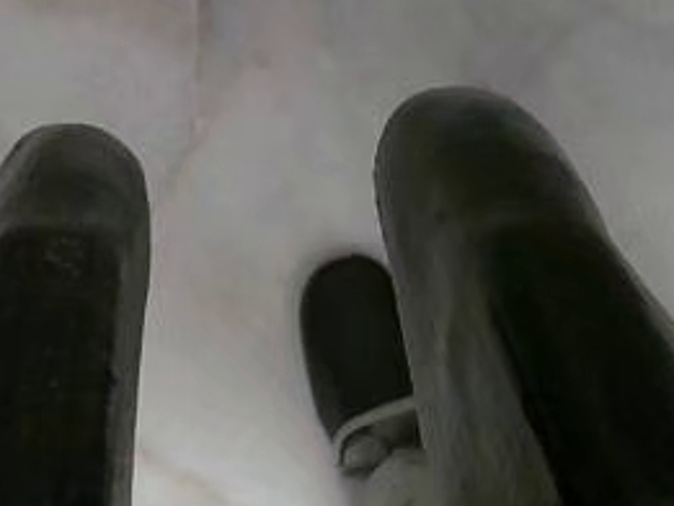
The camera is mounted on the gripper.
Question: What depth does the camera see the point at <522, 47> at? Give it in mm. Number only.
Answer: 637

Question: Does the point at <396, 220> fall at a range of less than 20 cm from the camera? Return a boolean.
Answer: true

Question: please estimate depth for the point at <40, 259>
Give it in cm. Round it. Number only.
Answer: 7

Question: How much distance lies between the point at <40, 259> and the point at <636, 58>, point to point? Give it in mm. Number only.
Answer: 613

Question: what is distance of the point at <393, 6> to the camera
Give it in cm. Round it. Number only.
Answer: 63

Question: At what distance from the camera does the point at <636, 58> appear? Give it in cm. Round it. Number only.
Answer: 64

